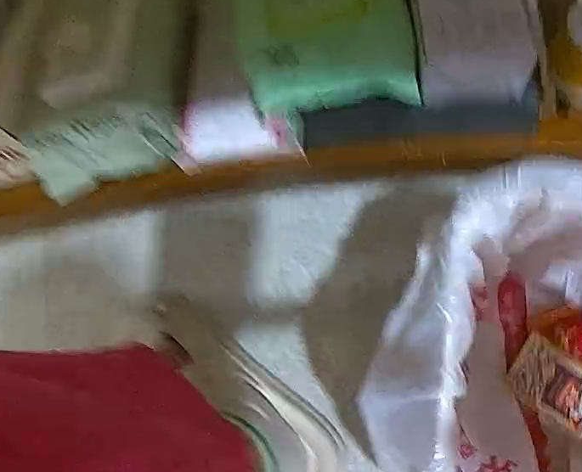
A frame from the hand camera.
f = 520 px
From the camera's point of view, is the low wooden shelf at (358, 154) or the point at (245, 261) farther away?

Of the point at (245, 261) and the low wooden shelf at (358, 154), the one farther from the camera is the point at (245, 261).

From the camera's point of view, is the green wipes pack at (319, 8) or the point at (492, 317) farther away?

Of the point at (492, 317) and the green wipes pack at (319, 8), the one farther from the camera is the point at (492, 317).

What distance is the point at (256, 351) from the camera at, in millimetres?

Along the camera's viewing axis, the point at (256, 351) is 503 millimetres out.

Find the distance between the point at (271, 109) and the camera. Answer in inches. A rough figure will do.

The point at (271, 109) lies at roughly 12 inches from the camera.

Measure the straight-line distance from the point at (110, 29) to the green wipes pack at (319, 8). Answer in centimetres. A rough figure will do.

The vector from the point at (110, 29) to the green wipes pack at (319, 8) has a length of 13 centimetres.

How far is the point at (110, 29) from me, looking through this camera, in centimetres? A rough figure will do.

The z-distance from the camera to the point at (110, 29) is 31 centimetres.

